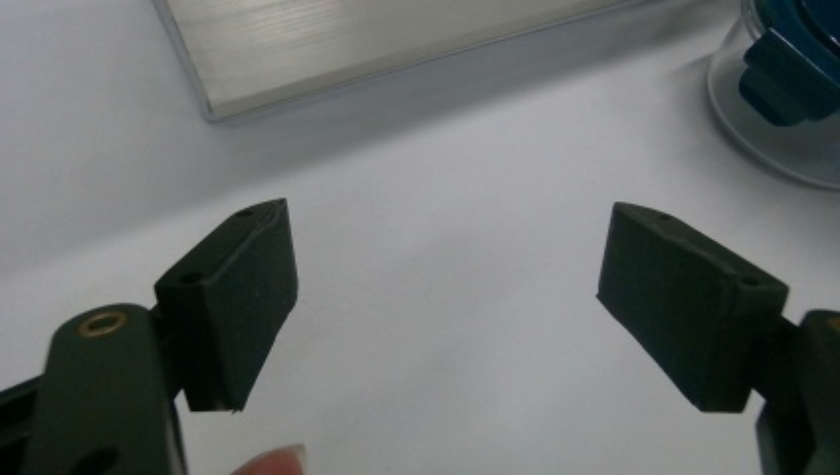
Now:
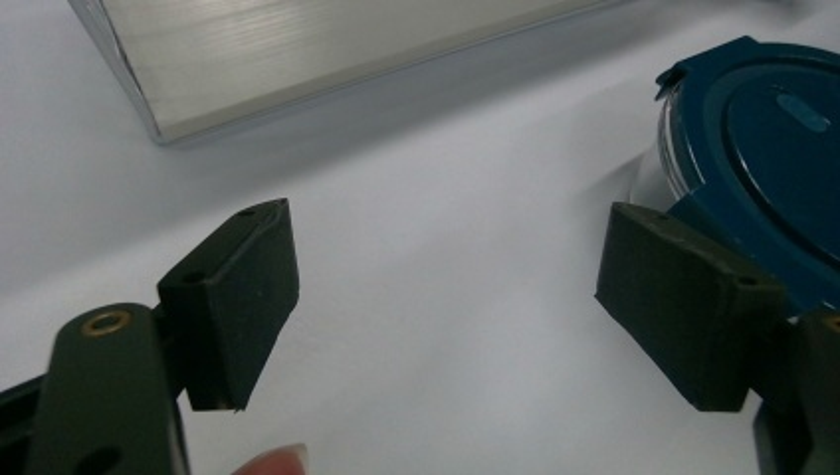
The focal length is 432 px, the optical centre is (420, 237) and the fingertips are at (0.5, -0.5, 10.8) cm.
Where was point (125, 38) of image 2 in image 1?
[182, 23]
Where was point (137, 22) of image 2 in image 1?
[192, 9]
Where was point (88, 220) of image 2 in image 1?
[143, 189]
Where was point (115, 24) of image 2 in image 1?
[173, 10]
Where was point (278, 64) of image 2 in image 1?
[320, 50]
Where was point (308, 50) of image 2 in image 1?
[347, 38]
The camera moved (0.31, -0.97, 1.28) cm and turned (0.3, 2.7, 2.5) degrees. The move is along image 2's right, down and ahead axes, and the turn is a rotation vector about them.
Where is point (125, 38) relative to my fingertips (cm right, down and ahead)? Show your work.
In image 1: (182, 23)
Lens distortion: small
Corrected for the turn = (182, 23) rotated by (-0.3, -2.7, -2.5) degrees = (146, 31)
Parallax in x = 146 − 125 = 21 px
Pixels from centre = 146 − 420 = -274 px
Depth = (focal length × move right − pixels from centre × move ahead) ÷ parallax = (432 × 0.31 − (-274) × 1.28) ÷ 21 = (133.92 − (-350.72)) ÷ 21 = 484.64 ÷ 21 = 23.1 cm
Right of the camera ≈ -16.0 cm
Down from the camera ≈ -10.8 cm
Offset = (right, down, depth) − fingertips = (-16.0, -10.8, 23.1) − (0.5, -0.5, 10.8) = (-16.5, -10.3, 12.3) cm
Would the fingertips close on that exact spot? no
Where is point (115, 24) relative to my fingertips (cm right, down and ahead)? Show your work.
In image 1: (173, 10)
Lens distortion: small
Corrected for the turn = (173, 10) rotated by (-0.3, -2.7, -2.5) degrees = (136, 18)
Parallax in x = 136 − 115 = 21 px
Pixels from centre = 136 − 420 = -284 px
Depth = (focal length × move right − pixels from centre × move ahead) ÷ parallax = (432 × 0.31 − (-284) × 1.28) ÷ 21 = (133.92 − (-363.52)) ÷ 21 = 497.44 ÷ 21 = 23.7 cm
Right of the camera ≈ -16.9 cm
Down from the camera ≈ -11.9 cm
Offset = (right, down, depth) − fingertips = (-16.9, -11.9, 23.7) − (0.5, -0.5, 10.8) = (-17.4, -11.4, 12.9) cm
Would the fingertips close on that exact spot? no
